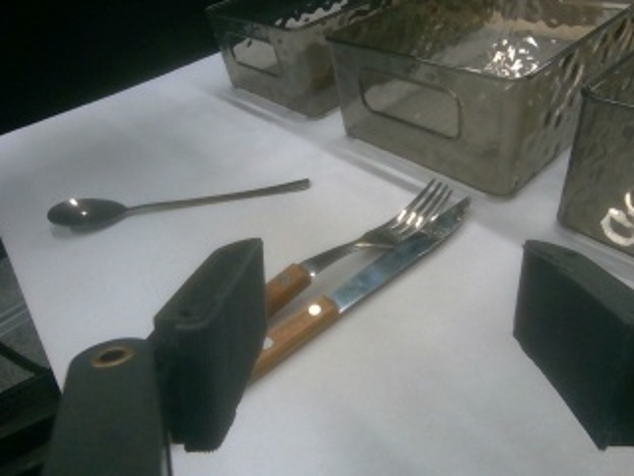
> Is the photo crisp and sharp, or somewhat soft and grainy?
The photo is somewhat soft and grainy.
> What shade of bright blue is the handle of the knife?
The knife's handle isn't blue; it is brown wood.
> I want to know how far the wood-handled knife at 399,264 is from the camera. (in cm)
22.5
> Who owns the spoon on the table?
Can't tell from the photo.
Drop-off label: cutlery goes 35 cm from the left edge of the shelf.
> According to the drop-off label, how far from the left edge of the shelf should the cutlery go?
The cutlery should go 35 cm from the left edge of the shelf.
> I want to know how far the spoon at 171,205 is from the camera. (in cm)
31.6
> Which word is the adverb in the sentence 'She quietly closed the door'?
Quietly
